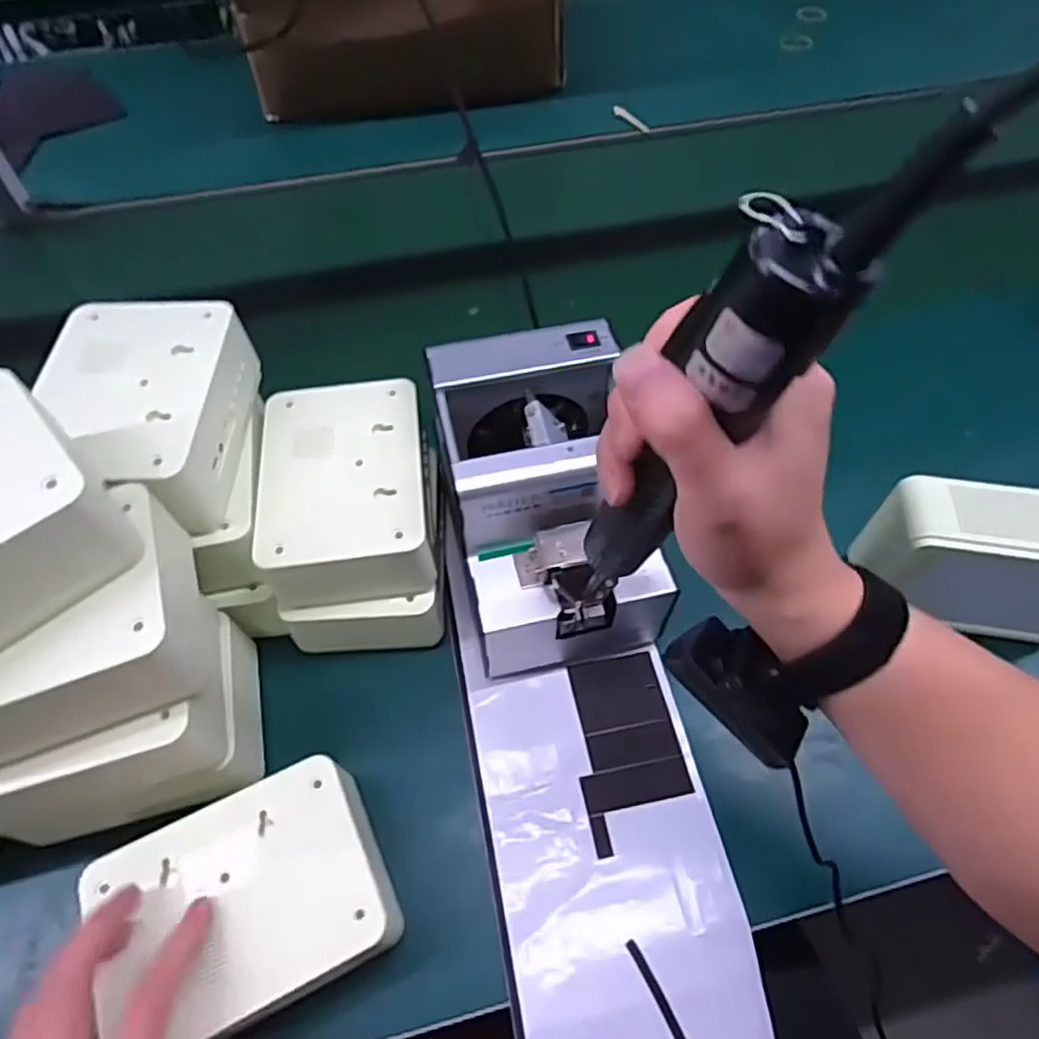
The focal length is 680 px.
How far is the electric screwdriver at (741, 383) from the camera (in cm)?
27.4
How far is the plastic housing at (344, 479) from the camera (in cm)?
45.0
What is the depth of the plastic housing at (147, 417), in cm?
41.0
